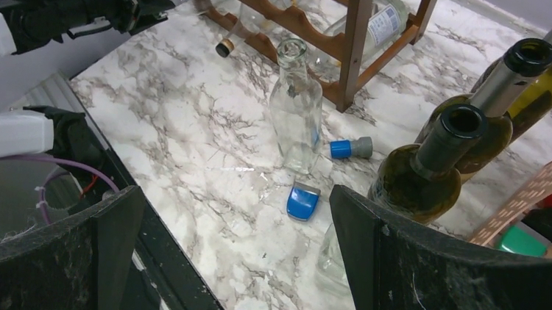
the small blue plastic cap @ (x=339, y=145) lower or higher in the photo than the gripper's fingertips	Higher
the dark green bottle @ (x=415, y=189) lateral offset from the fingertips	15 cm right
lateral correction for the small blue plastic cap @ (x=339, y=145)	Right
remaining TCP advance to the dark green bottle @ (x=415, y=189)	7 cm
